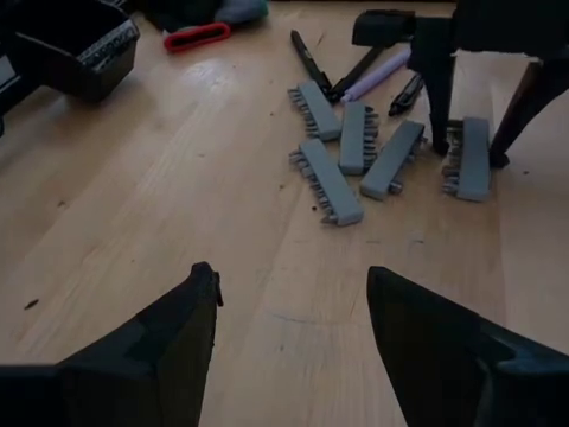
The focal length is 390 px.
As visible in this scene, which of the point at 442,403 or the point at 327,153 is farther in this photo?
the point at 327,153

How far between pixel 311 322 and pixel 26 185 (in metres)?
0.264

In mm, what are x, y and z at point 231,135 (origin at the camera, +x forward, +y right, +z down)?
(331, -46, -67)

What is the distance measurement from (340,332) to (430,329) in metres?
0.139

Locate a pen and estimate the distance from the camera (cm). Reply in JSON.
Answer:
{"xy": [353, 71], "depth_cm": 37.5}

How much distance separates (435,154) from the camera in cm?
29.7

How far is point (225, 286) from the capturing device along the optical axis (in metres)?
0.231

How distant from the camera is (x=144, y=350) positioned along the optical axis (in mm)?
59

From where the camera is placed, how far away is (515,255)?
23.4 cm

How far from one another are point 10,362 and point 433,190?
0.939ft

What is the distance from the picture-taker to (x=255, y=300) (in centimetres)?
22.4

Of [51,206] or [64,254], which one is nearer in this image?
[64,254]

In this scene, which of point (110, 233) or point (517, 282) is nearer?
point (517, 282)

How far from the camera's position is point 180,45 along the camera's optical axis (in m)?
0.454

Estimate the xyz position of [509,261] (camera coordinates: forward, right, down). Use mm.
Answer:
(232, 130, 28)

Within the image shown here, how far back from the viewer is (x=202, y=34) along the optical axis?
17.86 inches

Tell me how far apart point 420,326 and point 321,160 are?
0.219m

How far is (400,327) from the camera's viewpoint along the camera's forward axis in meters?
0.087
